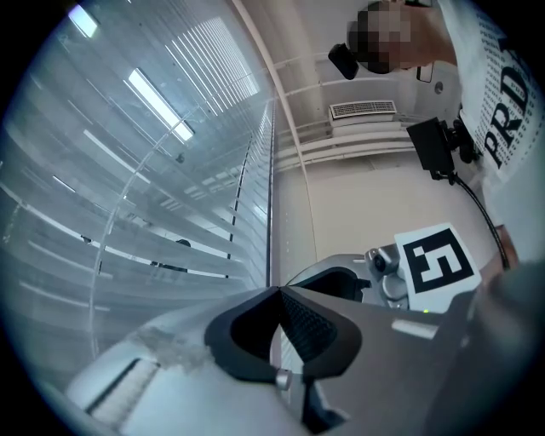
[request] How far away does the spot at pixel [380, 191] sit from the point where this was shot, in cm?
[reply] 176.2 cm
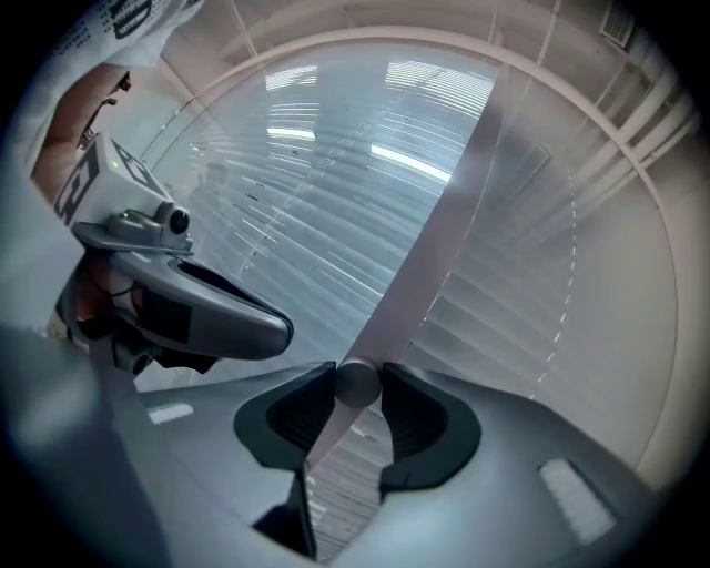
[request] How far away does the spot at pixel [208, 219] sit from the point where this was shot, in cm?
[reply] 25.1 cm
